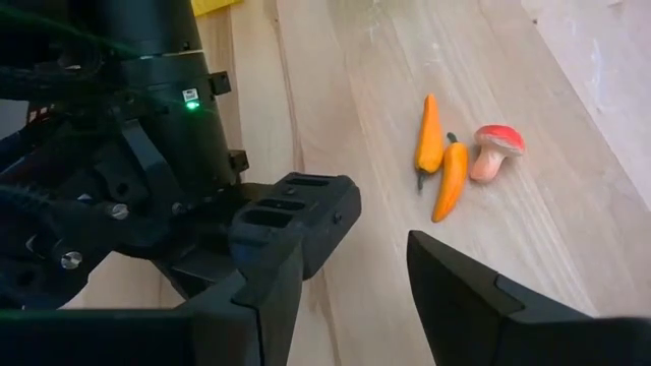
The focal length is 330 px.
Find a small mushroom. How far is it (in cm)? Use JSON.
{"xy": [500, 141], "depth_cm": 19.0}
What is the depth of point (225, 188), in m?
0.161
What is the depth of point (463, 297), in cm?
7.1
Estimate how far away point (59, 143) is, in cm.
12.3
